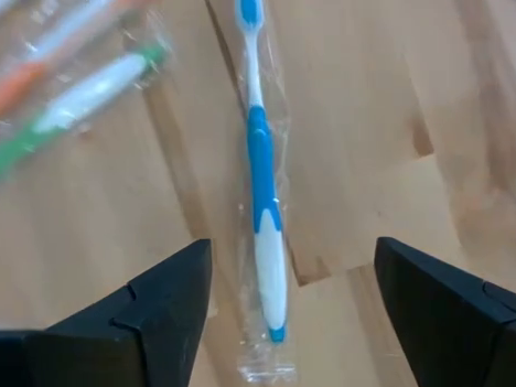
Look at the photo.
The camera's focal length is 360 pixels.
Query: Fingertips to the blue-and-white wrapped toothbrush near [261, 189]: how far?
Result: 0.072 meters.
